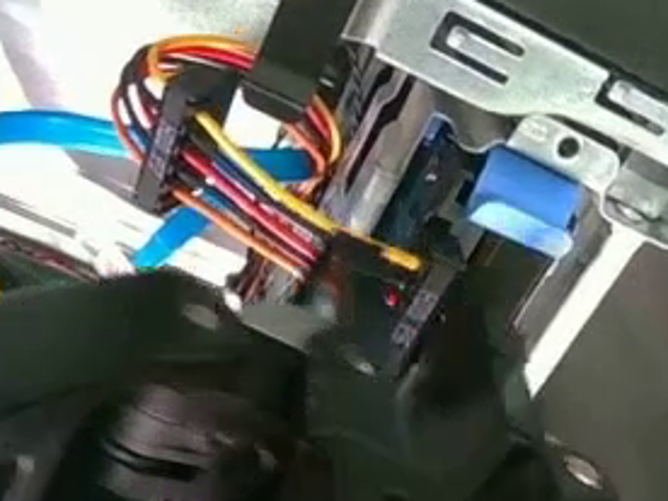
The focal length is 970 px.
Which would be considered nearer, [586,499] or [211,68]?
[586,499]

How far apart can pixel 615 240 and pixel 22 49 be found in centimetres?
21.0

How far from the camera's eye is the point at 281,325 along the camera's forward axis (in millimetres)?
119

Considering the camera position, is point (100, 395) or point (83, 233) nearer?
point (100, 395)

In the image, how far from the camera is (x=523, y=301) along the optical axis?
16.3 centimetres

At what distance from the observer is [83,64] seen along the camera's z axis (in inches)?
11.99

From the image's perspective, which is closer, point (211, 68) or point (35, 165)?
point (211, 68)

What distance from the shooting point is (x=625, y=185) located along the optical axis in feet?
0.503

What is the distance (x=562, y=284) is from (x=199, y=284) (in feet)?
0.236

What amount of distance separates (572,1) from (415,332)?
52 millimetres

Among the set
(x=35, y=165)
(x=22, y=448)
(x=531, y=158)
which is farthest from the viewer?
(x=35, y=165)

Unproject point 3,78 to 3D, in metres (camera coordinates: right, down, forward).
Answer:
(-0.102, -0.052, 0.307)

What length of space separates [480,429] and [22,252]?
0.221m

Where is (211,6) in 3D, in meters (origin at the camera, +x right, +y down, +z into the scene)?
(-0.036, -0.072, 0.297)

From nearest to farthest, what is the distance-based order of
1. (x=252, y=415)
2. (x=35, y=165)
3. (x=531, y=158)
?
(x=252, y=415) → (x=531, y=158) → (x=35, y=165)

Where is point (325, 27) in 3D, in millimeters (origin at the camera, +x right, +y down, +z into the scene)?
(-1, -29, 131)

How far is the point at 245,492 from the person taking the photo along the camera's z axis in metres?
0.109

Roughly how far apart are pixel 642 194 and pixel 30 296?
3.88 inches

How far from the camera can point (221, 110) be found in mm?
164

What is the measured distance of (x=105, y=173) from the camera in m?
0.320

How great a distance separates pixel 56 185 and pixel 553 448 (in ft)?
0.778

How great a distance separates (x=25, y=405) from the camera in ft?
0.272

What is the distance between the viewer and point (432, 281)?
0.495 feet
